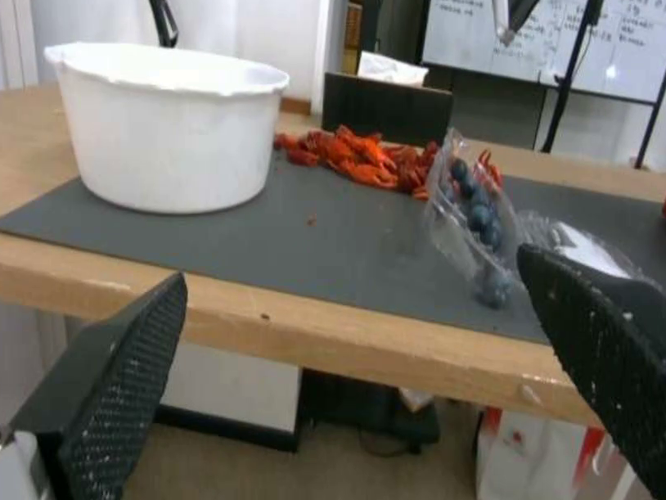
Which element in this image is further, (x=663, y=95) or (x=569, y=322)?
(x=663, y=95)

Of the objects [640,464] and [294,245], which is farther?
[294,245]

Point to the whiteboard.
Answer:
(578, 13)

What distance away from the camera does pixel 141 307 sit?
9.1 cm

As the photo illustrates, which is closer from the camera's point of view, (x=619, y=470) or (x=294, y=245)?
(x=294, y=245)

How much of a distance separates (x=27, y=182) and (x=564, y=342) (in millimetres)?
444

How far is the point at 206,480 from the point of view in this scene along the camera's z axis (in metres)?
1.084

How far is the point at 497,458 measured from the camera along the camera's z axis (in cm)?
112.0

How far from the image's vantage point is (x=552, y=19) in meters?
2.374

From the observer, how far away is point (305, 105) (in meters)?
0.856

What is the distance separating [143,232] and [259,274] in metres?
0.108

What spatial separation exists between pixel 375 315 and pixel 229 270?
4.44 inches

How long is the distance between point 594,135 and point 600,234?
2700 mm

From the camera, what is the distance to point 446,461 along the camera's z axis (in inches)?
49.60

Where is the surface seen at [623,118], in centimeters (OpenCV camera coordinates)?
(188.5, -64.6, 263.9)

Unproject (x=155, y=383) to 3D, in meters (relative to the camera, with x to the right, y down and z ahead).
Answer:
(-0.043, 0.024, 0.093)

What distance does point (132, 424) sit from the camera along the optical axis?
82mm

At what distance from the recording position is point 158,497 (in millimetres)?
1026
